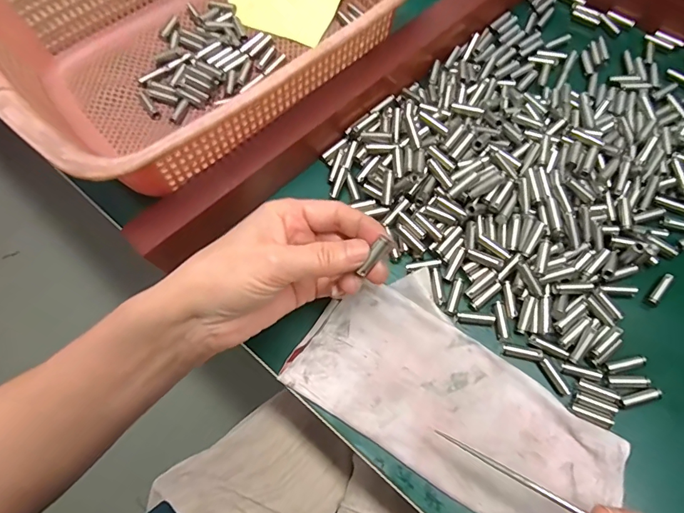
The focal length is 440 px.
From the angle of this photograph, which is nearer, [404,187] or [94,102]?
[404,187]

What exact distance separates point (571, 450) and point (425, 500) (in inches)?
3.58

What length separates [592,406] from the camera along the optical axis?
252 millimetres

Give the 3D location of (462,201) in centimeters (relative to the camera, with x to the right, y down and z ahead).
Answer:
(8.4, -3.8, 29.9)

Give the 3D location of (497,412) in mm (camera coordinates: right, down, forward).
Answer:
(96, 96, 261)

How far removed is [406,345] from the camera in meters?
0.280

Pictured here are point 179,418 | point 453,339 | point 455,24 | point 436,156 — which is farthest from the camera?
point 179,418

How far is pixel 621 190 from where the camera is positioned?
0.290 meters

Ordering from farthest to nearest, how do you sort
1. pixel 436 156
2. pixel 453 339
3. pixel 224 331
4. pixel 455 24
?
pixel 455 24
pixel 436 156
pixel 453 339
pixel 224 331

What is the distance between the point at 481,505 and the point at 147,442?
38.9 cm

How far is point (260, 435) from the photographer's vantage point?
1.438 feet

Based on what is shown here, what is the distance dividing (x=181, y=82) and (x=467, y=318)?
0.296m

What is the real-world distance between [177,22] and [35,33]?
0.347 feet

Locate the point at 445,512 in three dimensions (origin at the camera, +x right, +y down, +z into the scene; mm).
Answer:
(59, 146, 245)

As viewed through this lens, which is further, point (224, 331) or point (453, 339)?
point (453, 339)

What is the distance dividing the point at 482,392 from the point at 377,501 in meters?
0.185

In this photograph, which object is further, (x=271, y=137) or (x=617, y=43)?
(x=617, y=43)

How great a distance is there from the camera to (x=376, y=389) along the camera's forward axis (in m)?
0.272

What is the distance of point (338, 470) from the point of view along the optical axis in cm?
42.5

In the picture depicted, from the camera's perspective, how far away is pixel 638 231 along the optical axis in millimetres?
277

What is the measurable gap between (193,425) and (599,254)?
46.3cm

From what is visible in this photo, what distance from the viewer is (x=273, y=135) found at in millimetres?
307

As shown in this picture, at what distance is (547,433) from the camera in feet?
0.835
